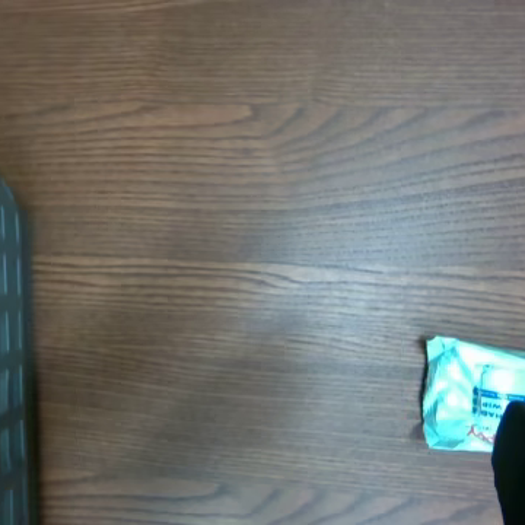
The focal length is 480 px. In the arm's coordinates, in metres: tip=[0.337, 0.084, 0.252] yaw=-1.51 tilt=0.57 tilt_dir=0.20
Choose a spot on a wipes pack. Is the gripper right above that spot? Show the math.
Wipes pack: pixel (481, 376)
Going straight down, the gripper lands at: (245, 347)
Offset right in the image: about 0.157 m
Offset up in the image: about -0.016 m
Image right, in the arm's axes = (cos(yaw), sin(yaw)) = (cos(-1.51), sin(-1.51)) = (0.061, -0.998)
Image up, in the arm's axes = (-sin(yaw), cos(yaw)) = (0.998, 0.061)
Move = offset right * image right + offset up * image up = 0.157 * (0.061, -0.998) + (-0.016) * (0.998, 0.061) = (-0.006, -0.158) m
Goal = tip + move = (0.337, 0.084) + (-0.006, -0.158) = (0.331, -0.074) m
Length of the move = sqrt((-0.006)^2 + (-0.158)^2) = 0.158 m
Lined up (within 0.02 m)? 0.158 >= 0.02, so no
